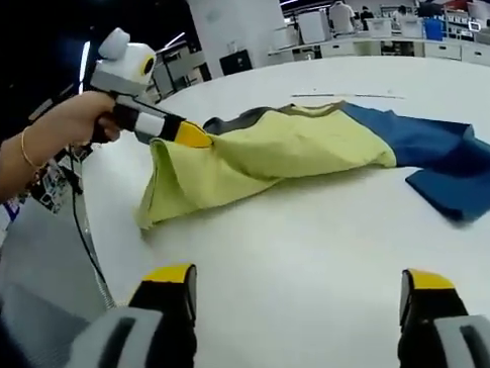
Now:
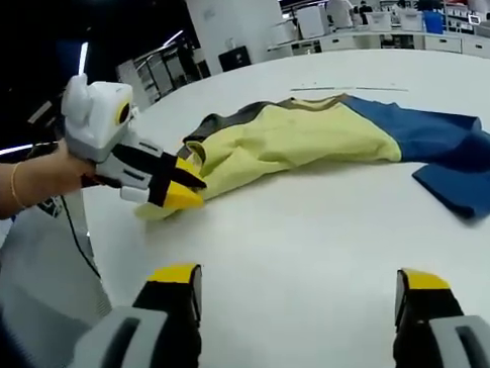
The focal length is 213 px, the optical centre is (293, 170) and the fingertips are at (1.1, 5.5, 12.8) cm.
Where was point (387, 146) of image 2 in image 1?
[383, 152]
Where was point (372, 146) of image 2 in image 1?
[368, 152]
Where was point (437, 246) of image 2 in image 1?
[429, 247]
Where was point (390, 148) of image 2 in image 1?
[385, 154]
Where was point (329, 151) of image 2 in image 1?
[327, 157]
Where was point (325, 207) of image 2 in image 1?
[323, 211]
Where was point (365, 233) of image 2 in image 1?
[360, 234]
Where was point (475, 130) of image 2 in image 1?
[467, 137]
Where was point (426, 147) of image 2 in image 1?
[420, 153]
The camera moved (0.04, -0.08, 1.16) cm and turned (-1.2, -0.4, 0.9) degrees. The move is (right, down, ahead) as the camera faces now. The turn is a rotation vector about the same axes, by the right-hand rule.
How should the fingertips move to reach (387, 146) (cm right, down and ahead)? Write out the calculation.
Match in image 1: (383, 152)
Lens distortion: small
With the camera's turn undone = (383, 152) rotated by (1.2, 0.4, -0.9) degrees = (385, 146)
Disparity in x = 385 - 387 = -2 px, too small to triangulate
Estimated depth ≈ 22.7 cm
Right of the camera ≈ 10.7 cm
Down from the camera ≈ -2.8 cm
Offset = (right, down, depth) - fingertips = (10.7, -2.8, 22.7) - (1.1, 5.5, 12.8) = (9.6, -8.3, 9.9) cm
Is that point where the fingertips would close? no
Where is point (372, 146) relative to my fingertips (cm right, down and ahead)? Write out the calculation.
Match in image 1: (368, 152)
Lens distortion: small
With the camera's turn undone = (368, 152) rotated by (1.2, 0.4, -0.9) degrees = (370, 146)
Disparity in x = 370 - 372 = -2 px, too small to triangulate
Estimated depth ≈ 23.0 cm
Right of the camera ≈ 8.9 cm
Down from the camera ≈ -2.8 cm
Offset = (right, down, depth) - fingertips = (8.9, -2.8, 23.0) - (1.1, 5.5, 12.8) = (7.8, -8.3, 10.2) cm
Is that point where the fingertips would close? no
